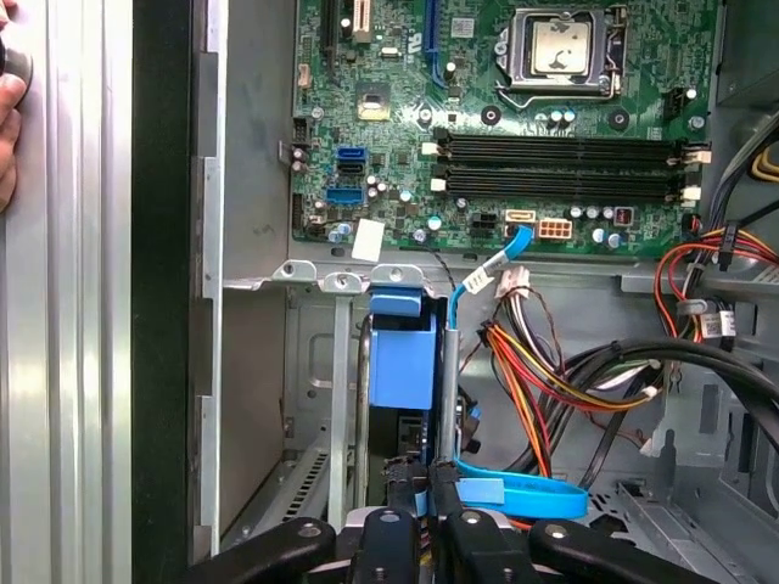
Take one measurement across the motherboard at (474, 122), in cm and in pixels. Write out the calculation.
Actual size ≈ 25.0 cm
Opposite edges: (293, 118), (706, 129)
Apparent size = sqrt((706 - 293)^2 + (129 - 118)^2) = 413 px
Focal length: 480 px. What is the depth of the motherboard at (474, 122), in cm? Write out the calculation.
Depth = focal length * actual size / apparent size = 480 * 25.0 / 413 = 29.1 cm
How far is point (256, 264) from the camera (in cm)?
26.2
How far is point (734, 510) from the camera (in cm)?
24.8
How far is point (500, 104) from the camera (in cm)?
29.3
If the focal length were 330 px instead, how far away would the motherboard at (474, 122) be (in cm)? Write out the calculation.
Depth = focal length * actual size / apparent size = 330 * 25.0 / 413 = 20.0 cm
